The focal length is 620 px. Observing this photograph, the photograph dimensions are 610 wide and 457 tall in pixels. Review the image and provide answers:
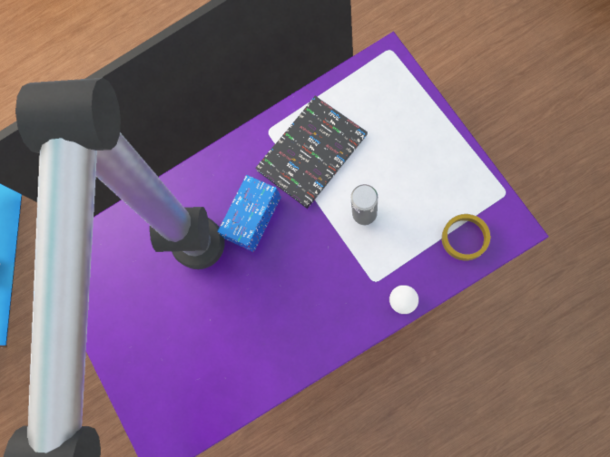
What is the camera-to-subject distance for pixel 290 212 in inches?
52.73

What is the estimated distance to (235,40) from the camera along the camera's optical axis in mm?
1465

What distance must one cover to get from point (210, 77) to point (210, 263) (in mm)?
515

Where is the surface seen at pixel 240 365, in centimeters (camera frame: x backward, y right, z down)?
(-127.7, -13.5, 28.6)

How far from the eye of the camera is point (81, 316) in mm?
776

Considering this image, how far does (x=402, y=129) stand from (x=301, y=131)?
0.722 ft

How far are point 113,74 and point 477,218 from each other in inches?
32.63

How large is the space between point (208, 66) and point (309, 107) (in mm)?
307

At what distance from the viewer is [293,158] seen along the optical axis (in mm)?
1344

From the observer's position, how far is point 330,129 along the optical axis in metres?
1.351

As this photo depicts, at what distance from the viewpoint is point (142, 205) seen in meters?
0.973

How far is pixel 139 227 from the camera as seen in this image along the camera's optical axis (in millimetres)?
1366

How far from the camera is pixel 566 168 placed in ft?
6.741

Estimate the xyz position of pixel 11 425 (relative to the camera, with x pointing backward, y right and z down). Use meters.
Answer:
(-2.043, -0.992, 0.667)

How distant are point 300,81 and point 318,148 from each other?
0.557 meters

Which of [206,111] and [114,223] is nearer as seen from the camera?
[114,223]

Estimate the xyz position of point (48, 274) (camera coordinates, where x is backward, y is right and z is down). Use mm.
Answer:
(-747, -316, 56)

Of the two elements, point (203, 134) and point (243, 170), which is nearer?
point (243, 170)

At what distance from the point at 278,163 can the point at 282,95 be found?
0.569 metres

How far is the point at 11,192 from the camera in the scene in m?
2.227
